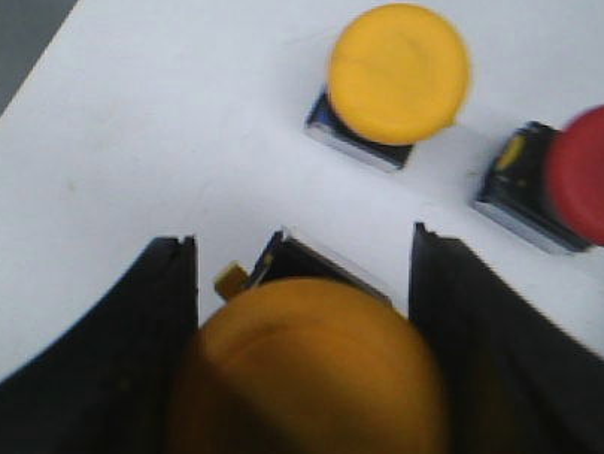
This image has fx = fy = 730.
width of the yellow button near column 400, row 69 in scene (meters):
0.036
